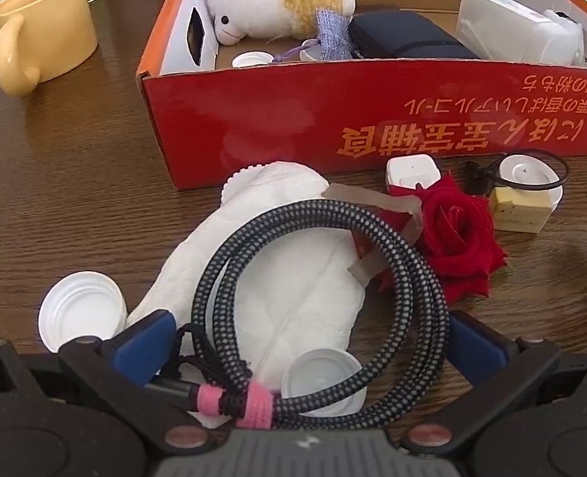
How far is the point at (65,113) from the point at (376,447)? Answer in metres. Number only. 0.313
distance from camera to the point at (397,407)? Answer in metres. Number only. 0.122
At what distance from the camera does the point at (272,398) appear? Answer in metres. Number only. 0.129
What's the camera depth reading for the point at (157,330)? Answer in metres. Number only. 0.122
Could you work out the distance between the point at (26,339) and the point at (303,90)? Answer in metres. Number only. 0.173
How far is the point at (157,330) to the point at (272,398)? Answer in metres. Number only. 0.043
